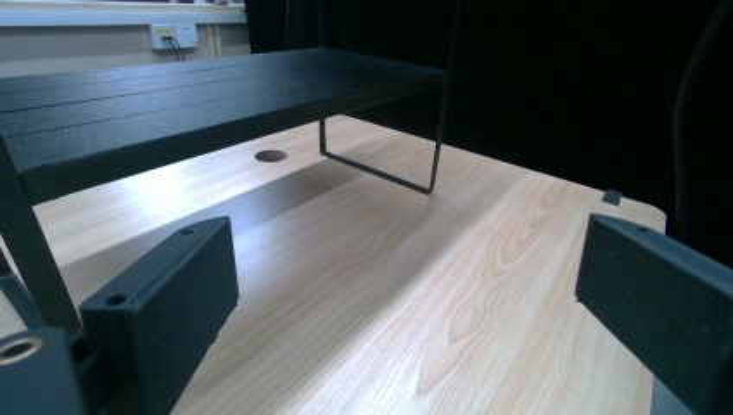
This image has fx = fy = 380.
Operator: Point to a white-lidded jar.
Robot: No white-lidded jar in view, so I can't say.
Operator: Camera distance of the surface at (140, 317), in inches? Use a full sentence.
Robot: The surface at (140, 317) has a depth from the camera of 2.4 inches.
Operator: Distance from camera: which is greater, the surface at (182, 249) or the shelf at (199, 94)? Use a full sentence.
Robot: Of the surface at (182, 249) and the shelf at (199, 94), the camera is farther from the shelf at (199, 94).
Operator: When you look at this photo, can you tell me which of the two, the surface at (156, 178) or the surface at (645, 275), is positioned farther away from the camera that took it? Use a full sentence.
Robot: As for the surface at (156, 178) and the surface at (645, 275), the farther away is the surface at (156, 178).
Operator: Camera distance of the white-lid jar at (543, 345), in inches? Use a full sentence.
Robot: The camera can't see the white-lid jar from here.
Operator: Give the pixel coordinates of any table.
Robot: (484, 284)
